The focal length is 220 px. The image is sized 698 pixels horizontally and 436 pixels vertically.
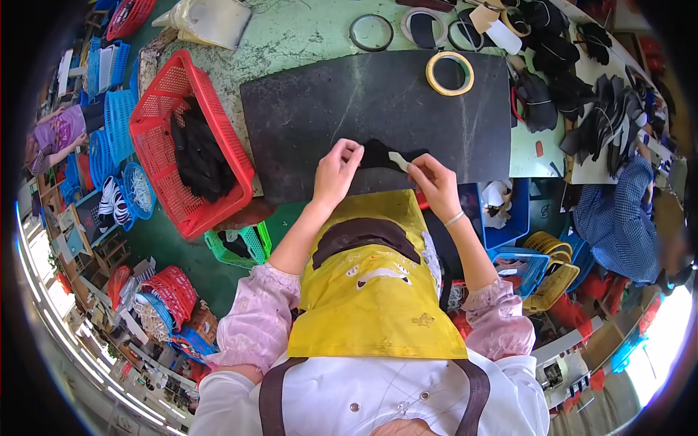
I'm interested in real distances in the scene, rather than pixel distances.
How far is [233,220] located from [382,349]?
1.760 feet

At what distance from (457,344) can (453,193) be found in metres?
0.249

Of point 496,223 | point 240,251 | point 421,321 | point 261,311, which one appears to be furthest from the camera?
point 240,251

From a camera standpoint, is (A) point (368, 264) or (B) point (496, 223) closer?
(A) point (368, 264)

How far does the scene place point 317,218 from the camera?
0.353 meters

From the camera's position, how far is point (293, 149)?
1.471 feet

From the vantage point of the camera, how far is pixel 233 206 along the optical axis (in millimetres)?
394

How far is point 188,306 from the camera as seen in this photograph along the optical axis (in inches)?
68.31

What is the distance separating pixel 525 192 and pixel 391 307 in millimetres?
934

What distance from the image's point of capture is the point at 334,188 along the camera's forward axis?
0.354 metres

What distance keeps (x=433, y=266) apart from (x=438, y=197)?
20.7cm

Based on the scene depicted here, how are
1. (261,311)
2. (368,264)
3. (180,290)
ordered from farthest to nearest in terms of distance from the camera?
1. (180,290)
2. (368,264)
3. (261,311)

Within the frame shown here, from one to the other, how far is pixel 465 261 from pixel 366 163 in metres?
0.274

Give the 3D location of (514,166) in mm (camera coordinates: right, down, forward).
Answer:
(398, -116, 474)

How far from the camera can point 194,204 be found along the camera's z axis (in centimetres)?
49.0

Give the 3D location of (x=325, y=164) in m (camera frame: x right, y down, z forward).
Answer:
(-0.061, -0.078, 0.366)

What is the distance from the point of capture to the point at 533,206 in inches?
53.69

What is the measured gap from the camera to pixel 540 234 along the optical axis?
135.0cm

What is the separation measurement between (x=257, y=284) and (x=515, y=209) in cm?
112.0

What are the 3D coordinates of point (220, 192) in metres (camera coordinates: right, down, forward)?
(-0.353, -0.047, 0.481)

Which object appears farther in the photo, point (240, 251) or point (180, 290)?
point (180, 290)

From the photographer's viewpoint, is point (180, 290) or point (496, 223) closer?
point (496, 223)

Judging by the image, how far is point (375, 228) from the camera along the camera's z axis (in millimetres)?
468
